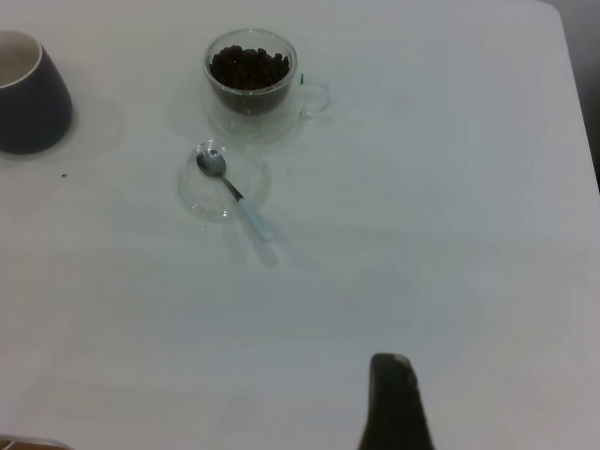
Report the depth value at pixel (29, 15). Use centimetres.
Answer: 66.4
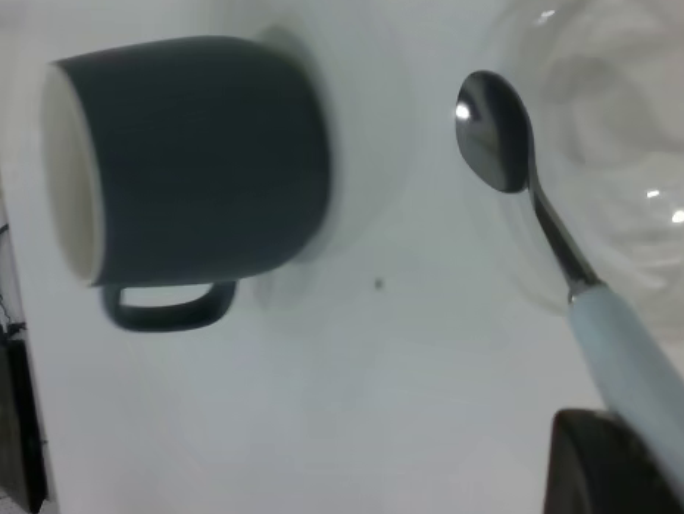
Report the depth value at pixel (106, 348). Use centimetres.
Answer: 62.7
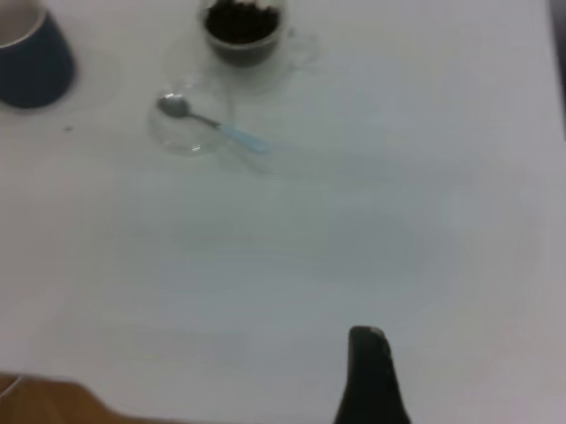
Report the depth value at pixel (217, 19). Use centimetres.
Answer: 53.0
